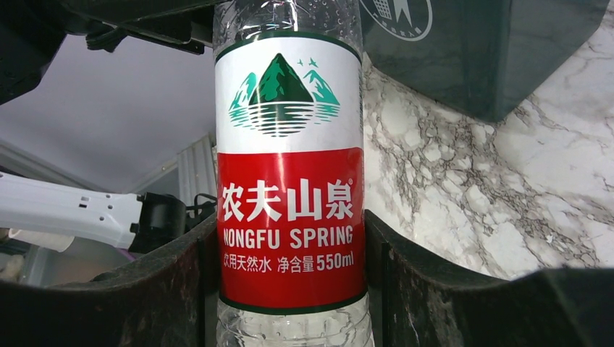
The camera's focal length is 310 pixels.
With the point at (163, 296) set to zero depth, the point at (17, 148) sits at 54 cm.
The point at (103, 167) lies at roughly 70 cm from the camera.
The distance between the lens and the point at (290, 297) is 9 cm.
